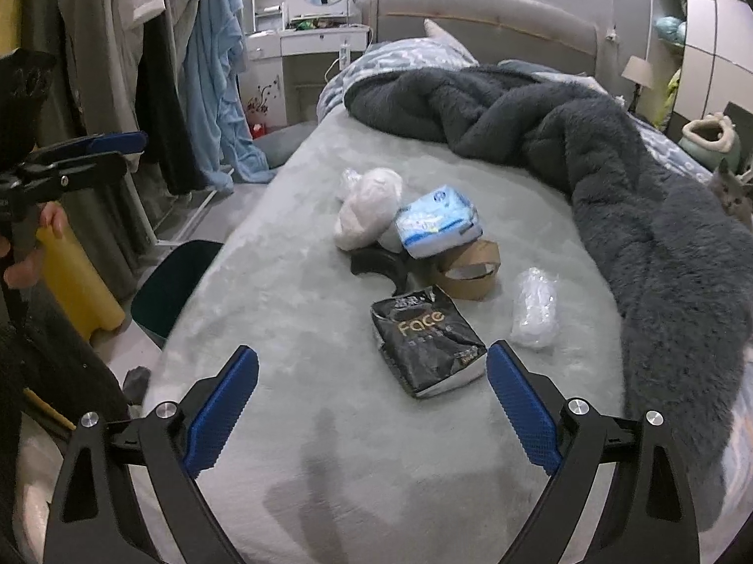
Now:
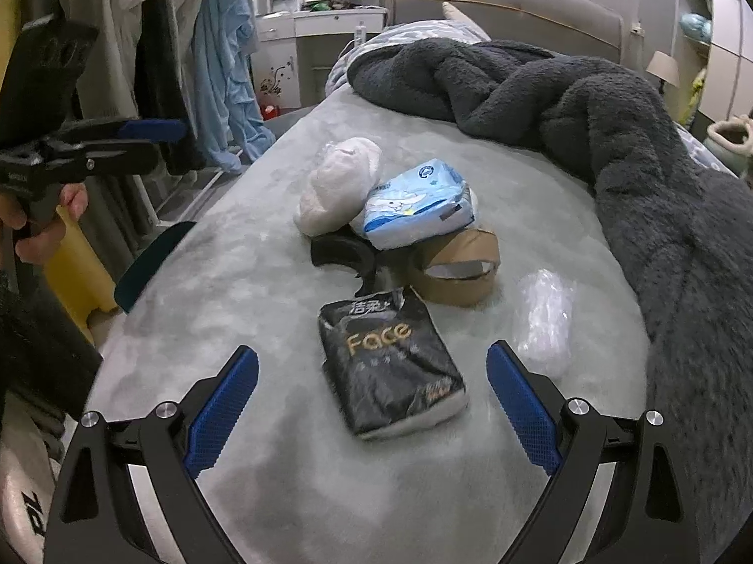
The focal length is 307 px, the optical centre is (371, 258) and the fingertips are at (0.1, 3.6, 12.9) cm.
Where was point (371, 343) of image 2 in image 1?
[417, 327]
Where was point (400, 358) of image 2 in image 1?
[439, 335]
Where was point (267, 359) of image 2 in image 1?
[331, 348]
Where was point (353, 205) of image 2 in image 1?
[384, 225]
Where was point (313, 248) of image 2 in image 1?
[352, 260]
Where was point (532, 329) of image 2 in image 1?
[528, 310]
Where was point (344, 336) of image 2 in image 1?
[395, 324]
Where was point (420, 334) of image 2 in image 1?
[450, 318]
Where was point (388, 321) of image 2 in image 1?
[426, 310]
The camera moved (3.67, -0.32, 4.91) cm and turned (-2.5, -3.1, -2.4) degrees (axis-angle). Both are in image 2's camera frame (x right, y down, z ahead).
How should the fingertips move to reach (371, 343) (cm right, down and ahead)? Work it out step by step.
In image 1: (417, 327)
Lens distortion: small
Without the rotation = (417, 327) rotated by (2.5, 3.1, 2.4) degrees = (431, 316)
Shift in x = 431 − 371 = 60 px
Pixels from centre = 431 − 371 = 60 px
Depth = (focal length × move right − pixels from centre × move ahead) / shift = (307 × 3.67 − 60 × 4.91) / 60 = (1126.69 − 294.6) / 60 = 832.09 / 60 = 13.9 cm
Right of the camera ≈ 0.0 cm
Down from the camera ≈ 4.0 cm
From the fingertips = (right, down, depth) − fingertips = (0.0, 4.0, 13.9) − (0.1, 3.6, 12.9) = (-0.1, 0.4, 1.0) cm
Would the fingertips close on that exact spot? maybe
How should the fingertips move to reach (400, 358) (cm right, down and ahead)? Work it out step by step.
In image 1: (439, 335)
Lens distortion: small
Without the rotation = (439, 335) rotated by (2.5, 3.1, 2.4) degrees = (453, 325)
Shift in x = 453 − 400 = 53 px
Pixels from centre = 453 − 371 = 82 px
Depth = (focal length × move right − pixels from centre × move ahead) / shift = (307 × 3.67 − 82 × 4.91) / 53 = (1126.69 − 402.62) / 53 = 724.07 / 53 = 13.7 cm
Right of the camera = (x − centre x) × depth / focal length = (400 − 371) × 13.7 / 307 = 1.3 cm
Down from the camera = (y − centre y) × depth / focal length = (358 − 258) × 13.7 / 307 = 4.5 cm
From the fingertips = (right, down, depth) − fingertips = (1.3, 4.5, 13.7) − (0.1, 3.6, 12.9) = (1.2, 0.9, 0.8) cm
Would the fingertips close on that exact spot? maybe
